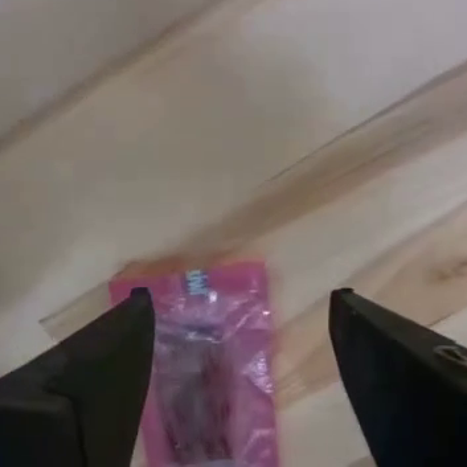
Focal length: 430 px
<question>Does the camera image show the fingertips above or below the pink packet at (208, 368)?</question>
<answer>Above</answer>
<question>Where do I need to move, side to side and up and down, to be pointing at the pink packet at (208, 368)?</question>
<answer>0.009 m left, 0.054 m down</answer>
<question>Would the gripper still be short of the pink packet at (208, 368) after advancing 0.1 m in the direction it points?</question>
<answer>No</answer>
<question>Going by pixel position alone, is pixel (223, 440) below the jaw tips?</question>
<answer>Yes</answer>
